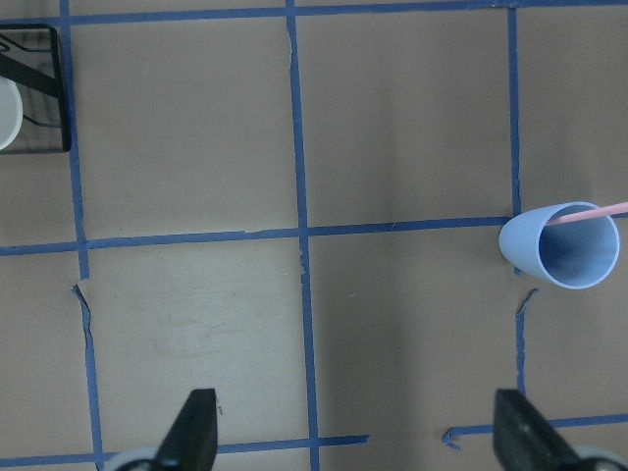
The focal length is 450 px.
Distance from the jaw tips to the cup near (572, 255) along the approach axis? 0.307 m.
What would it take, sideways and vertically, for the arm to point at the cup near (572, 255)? 0.246 m to the right; 0.004 m up.
